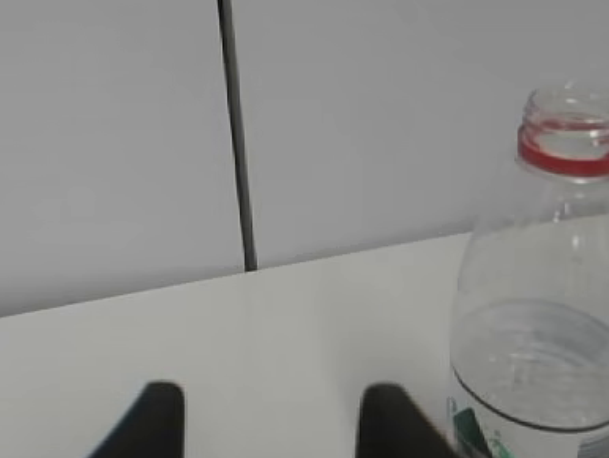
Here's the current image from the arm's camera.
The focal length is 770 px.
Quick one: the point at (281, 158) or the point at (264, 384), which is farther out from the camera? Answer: Looks like the point at (281, 158).
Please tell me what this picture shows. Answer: A clear, uncapped bottle with a red ring around its neck stands on a white surface in front of pale grey panels, with two dark gripper fingertips at the bottom edge.
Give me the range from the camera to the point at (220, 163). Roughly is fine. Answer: Maybe 21 inches.
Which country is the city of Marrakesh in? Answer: Morocco
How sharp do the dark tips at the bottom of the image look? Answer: Blurry and out of focus
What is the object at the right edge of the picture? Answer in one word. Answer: Bottle
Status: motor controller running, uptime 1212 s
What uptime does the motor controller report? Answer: The motor controller reports an uptime of 1212 s.
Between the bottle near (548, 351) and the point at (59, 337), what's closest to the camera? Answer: It's the bottle near (548, 351).
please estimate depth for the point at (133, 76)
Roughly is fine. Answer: I'd estimate 19 inches.
